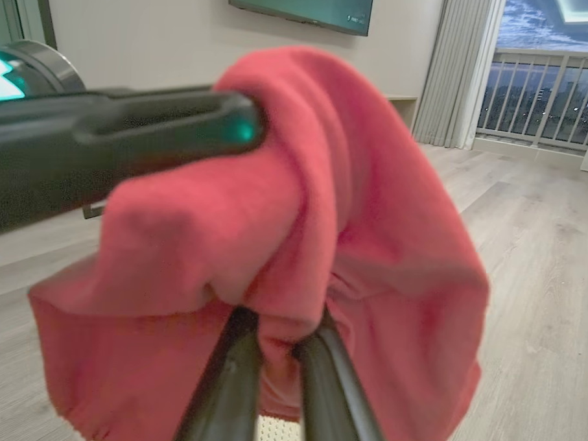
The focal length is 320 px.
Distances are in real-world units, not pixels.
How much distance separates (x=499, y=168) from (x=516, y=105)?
3.406 ft

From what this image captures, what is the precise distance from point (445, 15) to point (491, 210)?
2.42 m

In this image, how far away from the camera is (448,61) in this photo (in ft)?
10.69

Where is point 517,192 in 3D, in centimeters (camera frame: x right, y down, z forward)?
(145.4, -18.3, 214.9)

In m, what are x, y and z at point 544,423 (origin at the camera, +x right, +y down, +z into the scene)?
(0.505, 0.410, 0.659)

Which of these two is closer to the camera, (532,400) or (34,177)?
(34,177)

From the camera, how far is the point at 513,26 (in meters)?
3.08

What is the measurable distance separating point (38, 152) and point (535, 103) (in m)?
4.07

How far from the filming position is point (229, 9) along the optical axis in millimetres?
1459

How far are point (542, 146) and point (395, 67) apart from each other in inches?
65.87

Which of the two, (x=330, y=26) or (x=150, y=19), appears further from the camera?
(x=330, y=26)

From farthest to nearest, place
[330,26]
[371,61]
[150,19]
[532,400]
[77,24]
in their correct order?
1. [371,61]
2. [330,26]
3. [150,19]
4. [77,24]
5. [532,400]

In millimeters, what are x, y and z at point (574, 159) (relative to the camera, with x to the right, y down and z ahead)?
(2542, -550, 2969)

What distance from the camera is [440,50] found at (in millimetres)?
3273

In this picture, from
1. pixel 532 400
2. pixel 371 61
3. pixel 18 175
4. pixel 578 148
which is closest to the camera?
pixel 18 175

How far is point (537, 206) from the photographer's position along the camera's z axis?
1.93 m

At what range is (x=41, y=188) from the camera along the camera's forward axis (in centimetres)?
6.3

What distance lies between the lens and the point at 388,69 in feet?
9.21

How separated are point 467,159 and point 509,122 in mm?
850

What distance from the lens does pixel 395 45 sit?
2749 millimetres

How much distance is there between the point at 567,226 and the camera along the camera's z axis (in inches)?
66.04

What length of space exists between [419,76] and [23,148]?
150.75 inches

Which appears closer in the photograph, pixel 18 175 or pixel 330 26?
pixel 18 175
